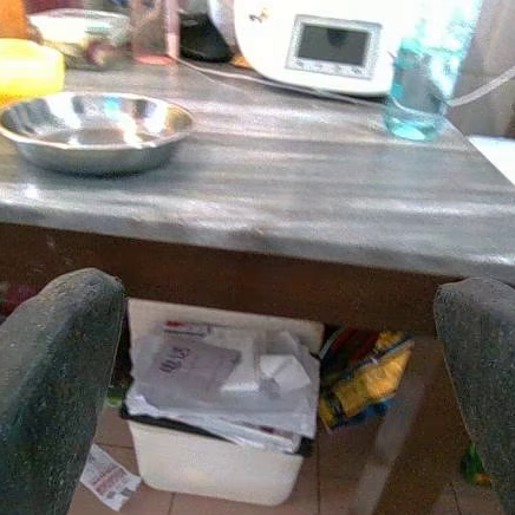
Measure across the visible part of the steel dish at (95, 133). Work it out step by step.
Actual size ≈ 13.4 cm
Edges: (0, 133), (189, 133)
Size in the image = 189 − 0 = 189 px
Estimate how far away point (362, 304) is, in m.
0.344
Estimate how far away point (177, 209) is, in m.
0.321
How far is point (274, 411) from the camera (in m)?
0.763
